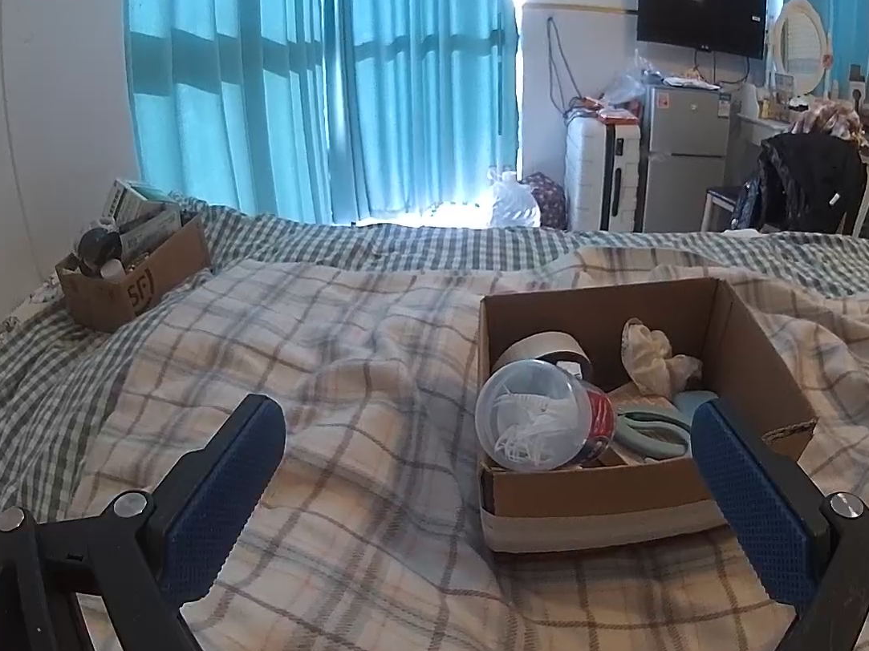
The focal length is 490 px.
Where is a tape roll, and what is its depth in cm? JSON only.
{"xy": [543, 345], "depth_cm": 38.8}
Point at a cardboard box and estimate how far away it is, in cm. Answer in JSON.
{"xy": [610, 504], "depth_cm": 25.7}
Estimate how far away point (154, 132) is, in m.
0.936
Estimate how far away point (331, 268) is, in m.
0.633
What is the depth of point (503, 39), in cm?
230.4
